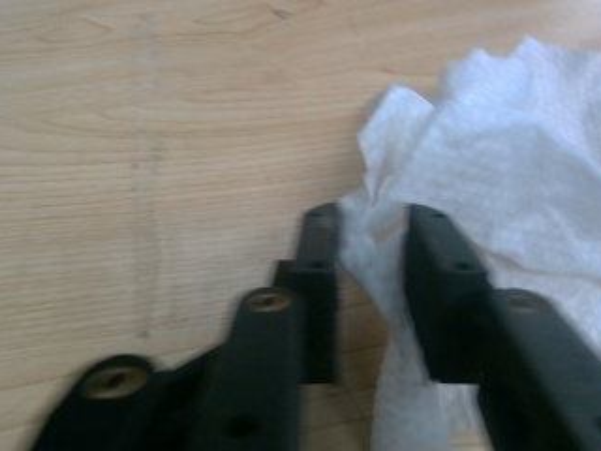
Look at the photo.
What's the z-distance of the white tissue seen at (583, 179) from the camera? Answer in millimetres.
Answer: 127mm.
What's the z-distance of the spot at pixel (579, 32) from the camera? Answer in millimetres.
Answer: 173mm.
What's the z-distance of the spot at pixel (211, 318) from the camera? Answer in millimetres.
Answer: 128mm.
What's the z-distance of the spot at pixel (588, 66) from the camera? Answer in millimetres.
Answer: 161mm.
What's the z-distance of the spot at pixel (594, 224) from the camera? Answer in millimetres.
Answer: 121mm.
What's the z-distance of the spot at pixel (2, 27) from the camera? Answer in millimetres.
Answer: 198mm.
